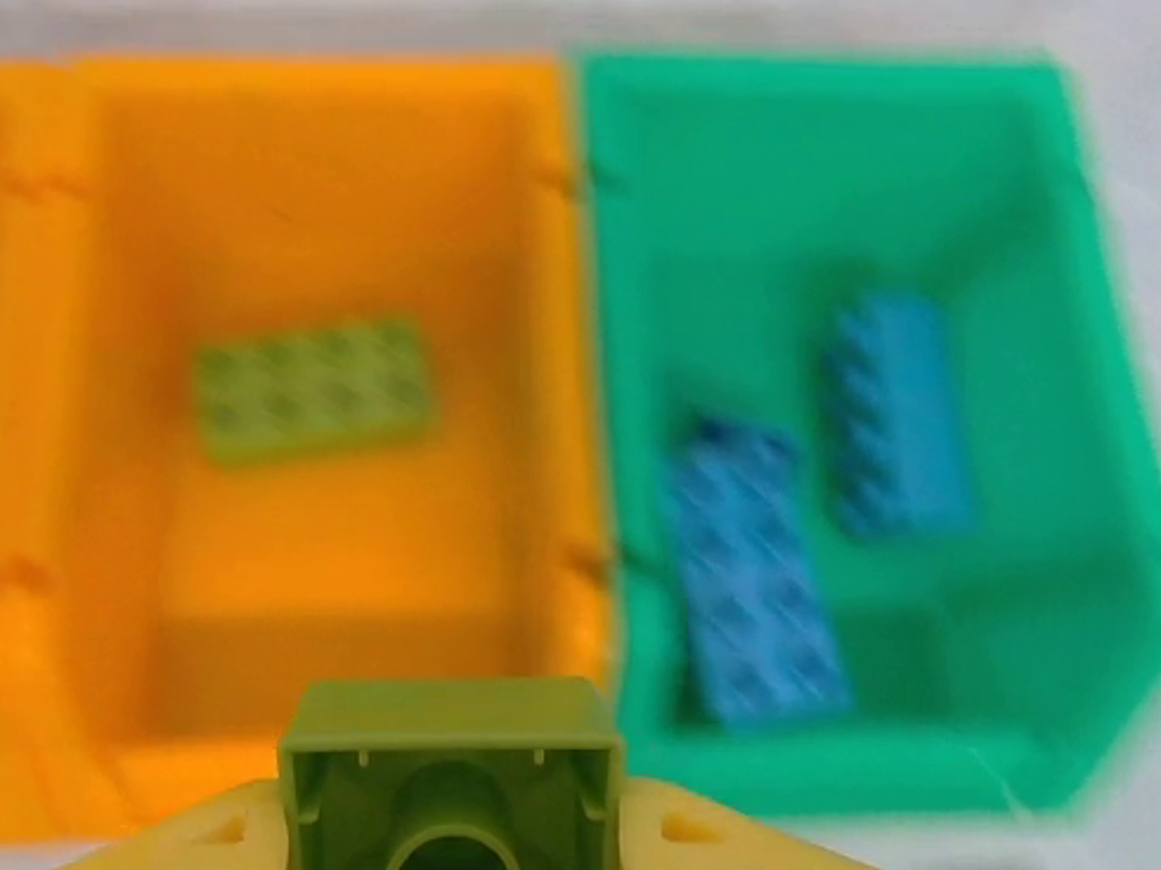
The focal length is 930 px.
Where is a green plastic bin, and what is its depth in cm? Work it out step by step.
Pixel: (816, 154)
Opposite edges: (868, 61), (917, 811)
Size in pixels = √((917 - 868)² + (811 - 61)²) = 752 px
Physical size ≈ 18.0 cm
Distance from the camera = focal length × physical size / size in pixels = 930 × 18.0 / 752 = 22.3 cm
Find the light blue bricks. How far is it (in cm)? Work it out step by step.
Pixel: (746, 568)
Opposite edges: (718, 417), (780, 723)
Size in pixels = √((780 - 718)² + (723 - 417)²) = 312 px
Physical size ≈ 8.0 cm
Distance from the camera = focal length × physical size / size in pixels = 930 × 8.0 / 312 = 23.8 cm
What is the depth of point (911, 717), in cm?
25.5
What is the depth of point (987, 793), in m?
0.22
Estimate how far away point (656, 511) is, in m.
0.19
